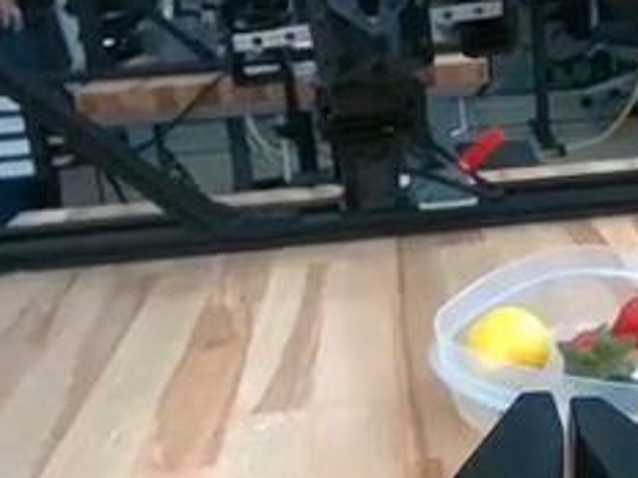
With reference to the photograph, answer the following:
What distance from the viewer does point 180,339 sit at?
604 millimetres

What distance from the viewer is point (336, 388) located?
0.509 metres

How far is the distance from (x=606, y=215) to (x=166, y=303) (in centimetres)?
35.9

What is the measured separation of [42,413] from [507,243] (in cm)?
35.4

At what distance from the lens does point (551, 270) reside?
1.671ft

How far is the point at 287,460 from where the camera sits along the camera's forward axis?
44.4 cm

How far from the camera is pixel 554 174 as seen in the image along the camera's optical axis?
839 mm

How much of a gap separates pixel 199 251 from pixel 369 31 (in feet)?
0.926

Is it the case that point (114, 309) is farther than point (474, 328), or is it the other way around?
point (114, 309)

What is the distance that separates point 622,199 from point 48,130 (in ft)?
1.540

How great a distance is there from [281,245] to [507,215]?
18.7cm

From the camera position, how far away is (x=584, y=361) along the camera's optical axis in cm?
44.3

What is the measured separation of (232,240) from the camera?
76.4 centimetres

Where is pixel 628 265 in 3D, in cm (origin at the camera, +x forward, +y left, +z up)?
(51.1, -18.3, -1.5)

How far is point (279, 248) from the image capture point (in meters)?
0.751

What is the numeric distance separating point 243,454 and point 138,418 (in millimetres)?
78

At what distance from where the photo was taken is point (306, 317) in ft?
2.005

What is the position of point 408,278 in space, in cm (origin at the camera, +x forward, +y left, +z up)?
(65.4, -6.7, -2.9)

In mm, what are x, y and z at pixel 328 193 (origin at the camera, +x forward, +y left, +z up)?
(833, -13, 41)
